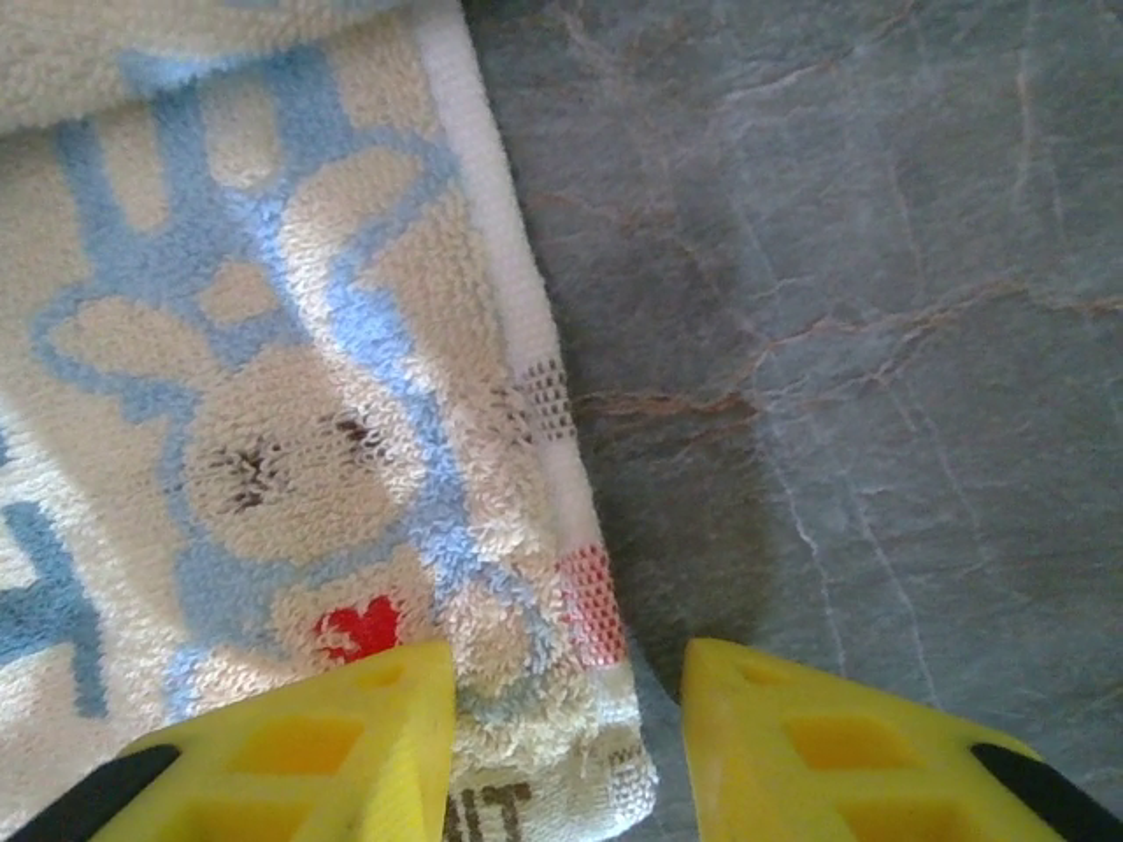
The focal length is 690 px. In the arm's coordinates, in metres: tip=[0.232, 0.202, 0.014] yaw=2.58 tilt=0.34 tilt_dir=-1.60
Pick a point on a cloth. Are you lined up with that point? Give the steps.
Cloth: at (290, 460)
Where the gripper would land: (571, 673)
Offset right in the picture ≈ -0.037 m
Offset up in the picture ≈ 0.029 m
Picture right, in the arm's axes = (cos(yaw), sin(yaw)) = (cos(2.58), sin(2.58)) = (-0.846, 0.533)
Picture up, in the arm's axes = (-sin(yaw), cos(yaw)) = (-0.533, -0.846)
Move = offset right × picture right + offset up × picture up = -0.037 × (-0.846, 0.533) + 0.029 × (-0.533, -0.846) = (0.016, -0.044) m
Target = tip + move = (0.232, 0.202) + (0.016, -0.044) = (0.248, 0.158) m
Length of the move = √(0.016² + (-0.044)²) = 0.047 m
Lined up (within 0.02 m)? 0.047 ≥ 0.02, so no
